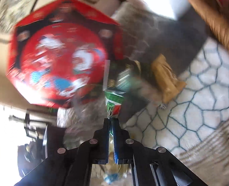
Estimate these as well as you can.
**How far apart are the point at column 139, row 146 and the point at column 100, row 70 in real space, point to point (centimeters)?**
17.2

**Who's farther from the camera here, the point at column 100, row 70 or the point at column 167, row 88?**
point at column 100, row 70

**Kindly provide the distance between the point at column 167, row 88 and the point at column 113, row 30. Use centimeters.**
13.0

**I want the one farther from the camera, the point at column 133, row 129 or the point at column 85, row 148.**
point at column 133, row 129

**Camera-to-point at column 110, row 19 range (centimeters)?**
14.3

